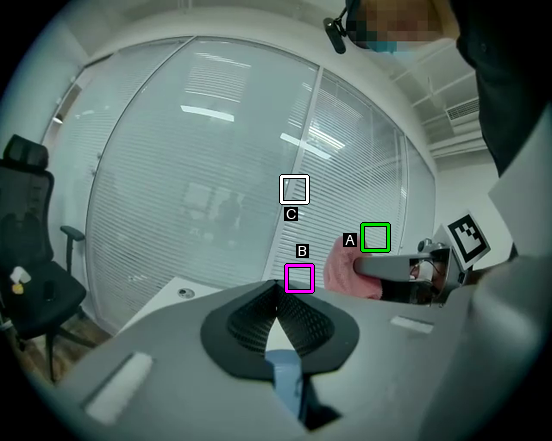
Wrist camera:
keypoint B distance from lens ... 62.8 cm
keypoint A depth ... 78.5 cm
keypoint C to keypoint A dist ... 68.0 cm
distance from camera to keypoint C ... 62.5 cm
